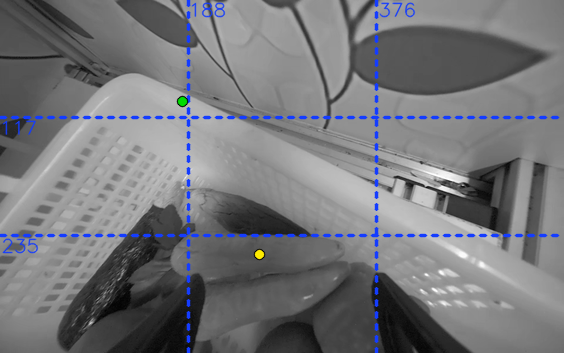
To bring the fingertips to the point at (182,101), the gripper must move 72 millimeters to the left, 67 millimeters up and 84 millimeters forward.
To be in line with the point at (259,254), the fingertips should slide 17 millimeters to the left.
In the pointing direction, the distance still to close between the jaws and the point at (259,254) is 28 millimeters.
